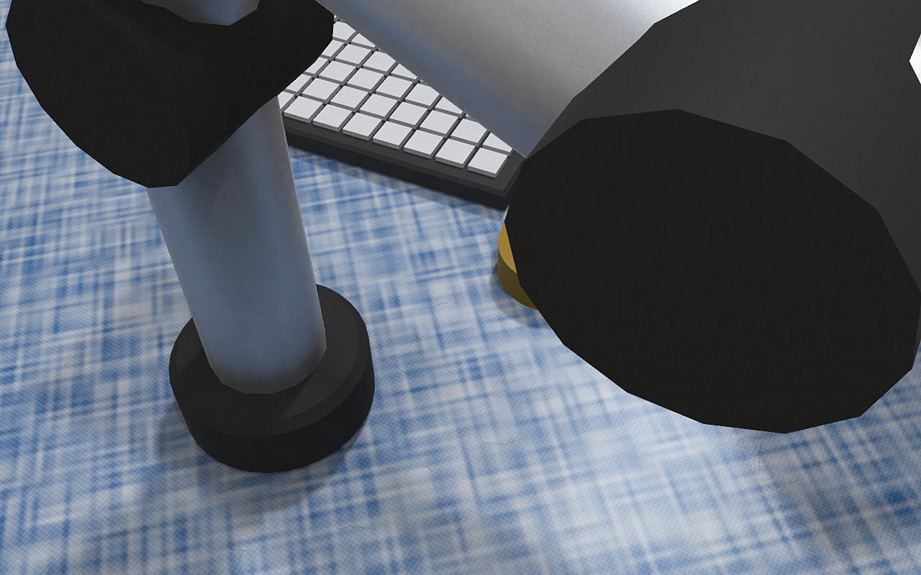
- depth diff the point at (339,438) - the point at (277,187) (inches): 3
- depth at the point at (231,236) (inches): 12
- the point at (835,233) z distance from camera (inches): 5
- depth of the point at (452,195) (inches): 20
- the point at (300,65) distance from the point at (452,195) (inches): 9
- the point at (835,233) to the point at (288,162) dist (inches): 9
